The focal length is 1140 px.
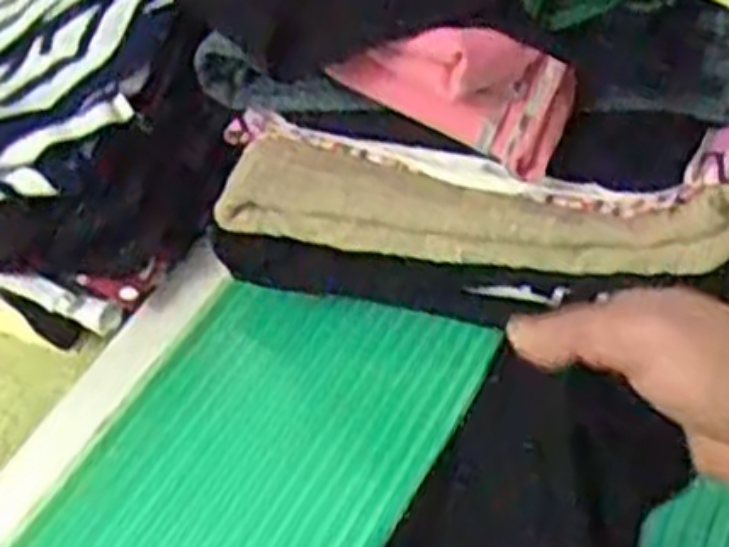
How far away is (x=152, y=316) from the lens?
2.315 feet

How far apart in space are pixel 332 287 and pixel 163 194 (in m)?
0.116

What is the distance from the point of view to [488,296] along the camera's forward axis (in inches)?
25.66

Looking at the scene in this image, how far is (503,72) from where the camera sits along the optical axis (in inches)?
21.40

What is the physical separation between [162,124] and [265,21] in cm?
13.1

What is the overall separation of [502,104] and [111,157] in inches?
9.36

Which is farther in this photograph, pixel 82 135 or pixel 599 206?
pixel 82 135

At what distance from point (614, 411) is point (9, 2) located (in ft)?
1.724

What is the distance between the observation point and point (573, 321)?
0.415 meters

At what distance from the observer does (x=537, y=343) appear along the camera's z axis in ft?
1.379

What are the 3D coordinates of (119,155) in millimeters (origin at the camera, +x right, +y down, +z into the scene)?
(-137, -69, 679)

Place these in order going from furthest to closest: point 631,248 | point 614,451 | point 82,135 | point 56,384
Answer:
point 56,384
point 82,135
point 631,248
point 614,451

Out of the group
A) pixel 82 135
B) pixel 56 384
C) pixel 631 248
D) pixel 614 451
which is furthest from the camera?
pixel 56 384

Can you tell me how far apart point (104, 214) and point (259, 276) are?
0.302 ft

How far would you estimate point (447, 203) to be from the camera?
2.024ft

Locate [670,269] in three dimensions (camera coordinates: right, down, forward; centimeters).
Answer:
(16.2, -0.2, 58.9)

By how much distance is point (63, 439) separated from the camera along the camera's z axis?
67.7 cm

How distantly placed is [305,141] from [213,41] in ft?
0.262

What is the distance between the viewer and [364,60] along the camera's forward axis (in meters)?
0.580

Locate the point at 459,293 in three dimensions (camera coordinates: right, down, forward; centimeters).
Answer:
(5.5, 1.1, 65.5)

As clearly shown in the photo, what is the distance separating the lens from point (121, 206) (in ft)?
2.234

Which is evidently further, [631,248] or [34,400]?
[34,400]
